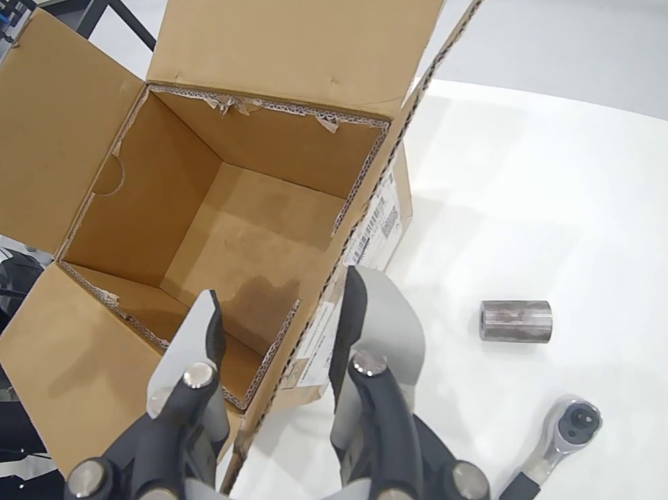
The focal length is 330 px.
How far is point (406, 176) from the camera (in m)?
0.281
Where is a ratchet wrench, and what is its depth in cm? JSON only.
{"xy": [551, 454], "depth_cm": 26.8}
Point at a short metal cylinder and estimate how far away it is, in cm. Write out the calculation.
Location: (516, 322)
Endpoints: (516, 300), (516, 342)
Span in the image = 342 − 300 = 42 px
True span ≈ 3.6 cm
Distance from the camera = focal length × true span ÷ span in the image = 330 × 3.6 ÷ 42 = 28.3 cm
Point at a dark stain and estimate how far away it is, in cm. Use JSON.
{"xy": [267, 290], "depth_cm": 41.0}
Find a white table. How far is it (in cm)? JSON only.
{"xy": [575, 193], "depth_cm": 29.7}
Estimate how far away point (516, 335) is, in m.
0.275
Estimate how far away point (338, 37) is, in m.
0.241
